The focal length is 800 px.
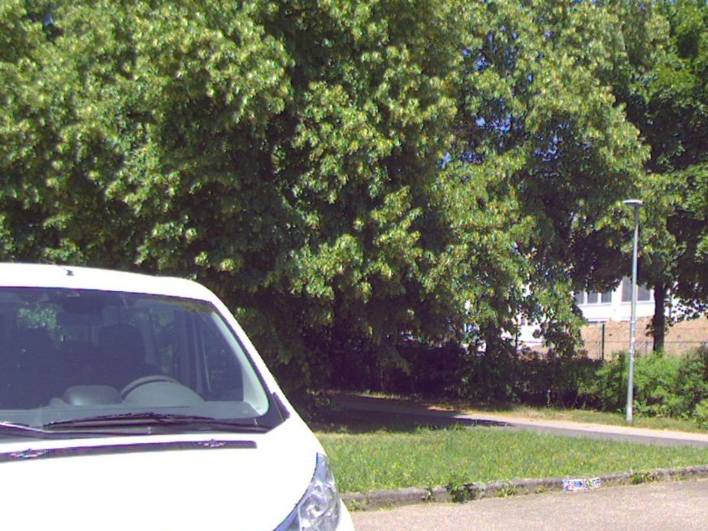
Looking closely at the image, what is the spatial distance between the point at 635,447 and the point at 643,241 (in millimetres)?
7839

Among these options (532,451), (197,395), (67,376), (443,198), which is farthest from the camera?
(443,198)

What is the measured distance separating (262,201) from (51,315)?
32.8ft

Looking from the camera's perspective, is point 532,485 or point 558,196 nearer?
point 532,485

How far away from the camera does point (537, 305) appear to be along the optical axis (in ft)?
60.0

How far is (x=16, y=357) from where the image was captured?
4296 mm

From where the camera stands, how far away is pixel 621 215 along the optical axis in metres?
19.5

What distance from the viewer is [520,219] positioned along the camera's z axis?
688 inches

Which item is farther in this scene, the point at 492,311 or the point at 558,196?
the point at 558,196

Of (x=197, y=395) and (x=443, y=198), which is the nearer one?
(x=197, y=395)

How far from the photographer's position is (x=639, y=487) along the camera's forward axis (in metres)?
8.68

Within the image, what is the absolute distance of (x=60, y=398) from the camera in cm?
535

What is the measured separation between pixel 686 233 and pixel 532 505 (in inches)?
526

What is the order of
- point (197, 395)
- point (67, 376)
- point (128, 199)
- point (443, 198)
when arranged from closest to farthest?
point (197, 395), point (67, 376), point (128, 199), point (443, 198)

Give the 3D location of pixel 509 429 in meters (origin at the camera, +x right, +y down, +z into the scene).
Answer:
(2.93, 2.95, 14.65)

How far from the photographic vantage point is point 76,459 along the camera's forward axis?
3.13 metres

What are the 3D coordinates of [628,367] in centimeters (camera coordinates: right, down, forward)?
(636, 227, 1801)

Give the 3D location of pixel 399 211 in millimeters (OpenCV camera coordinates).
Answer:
(727, -800, 12628)

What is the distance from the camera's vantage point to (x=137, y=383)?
582 centimetres

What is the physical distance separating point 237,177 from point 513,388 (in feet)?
39.3

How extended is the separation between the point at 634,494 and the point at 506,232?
9.49 m

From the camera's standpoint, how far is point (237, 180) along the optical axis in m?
12.5

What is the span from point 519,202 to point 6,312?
18030 millimetres
